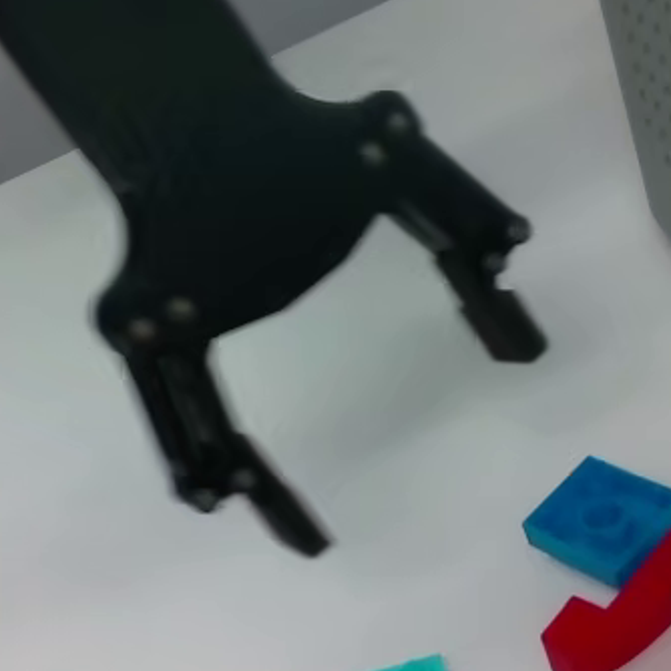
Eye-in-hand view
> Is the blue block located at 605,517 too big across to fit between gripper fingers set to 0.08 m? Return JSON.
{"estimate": false}
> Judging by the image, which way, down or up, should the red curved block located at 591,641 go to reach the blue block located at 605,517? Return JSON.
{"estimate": "up"}
